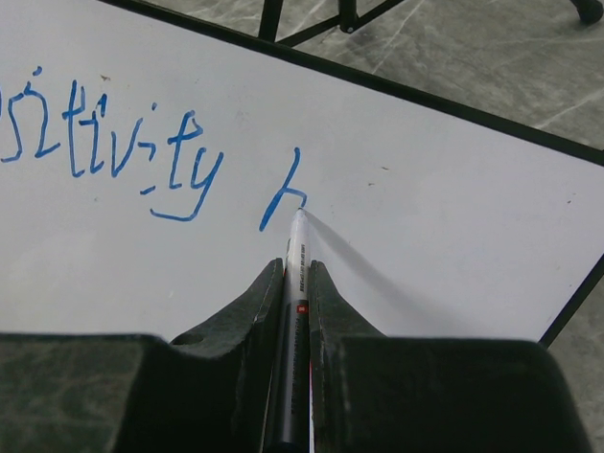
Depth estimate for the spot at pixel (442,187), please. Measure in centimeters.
17.8 centimeters
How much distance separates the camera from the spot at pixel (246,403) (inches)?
2.7 inches
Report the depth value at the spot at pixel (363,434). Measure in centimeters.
2.9 centimeters
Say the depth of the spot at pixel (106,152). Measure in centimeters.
21.1 centimeters
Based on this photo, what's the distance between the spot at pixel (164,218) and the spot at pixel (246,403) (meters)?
0.168 meters
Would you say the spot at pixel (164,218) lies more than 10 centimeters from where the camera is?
Yes
